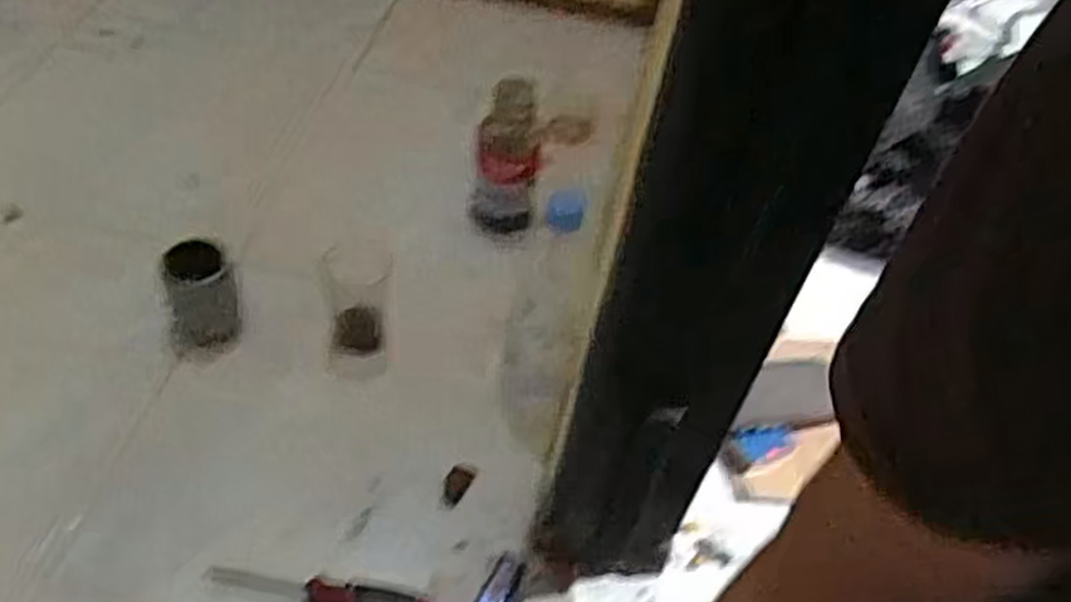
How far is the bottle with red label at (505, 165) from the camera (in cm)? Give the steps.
Opposite edges: (514, 76), (501, 235)
Actual size ≈ 17.7 cm
Apparent size = √((514 - 501)² + (235 - 76)²) = 160 px
Focal length ≈ 910 px
Distance = focal length × actual size / apparent size = 910 × 17.7 / 160 = 100.7 cm
